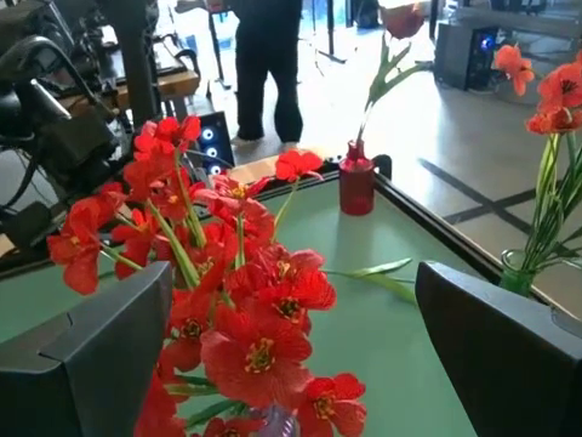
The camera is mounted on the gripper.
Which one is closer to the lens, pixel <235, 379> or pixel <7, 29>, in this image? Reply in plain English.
In this photo, of pixel <235, 379> and pixel <7, 29>, the one closer to the camera is pixel <235, 379>.
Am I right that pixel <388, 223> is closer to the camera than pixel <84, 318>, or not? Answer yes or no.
No.
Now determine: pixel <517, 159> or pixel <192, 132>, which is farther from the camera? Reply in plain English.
Between pixel <517, 159> and pixel <192, 132>, the more distant from the lens is pixel <517, 159>.
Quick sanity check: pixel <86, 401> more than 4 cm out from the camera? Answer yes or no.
Yes.
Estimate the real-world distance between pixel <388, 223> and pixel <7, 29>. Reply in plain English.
The straight-line distance between pixel <388, 223> and pixel <7, 29> is 56.8 cm.
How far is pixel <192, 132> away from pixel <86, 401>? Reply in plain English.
The distance separating pixel <192, 132> and pixel <86, 401> is roughly 18.2 cm.
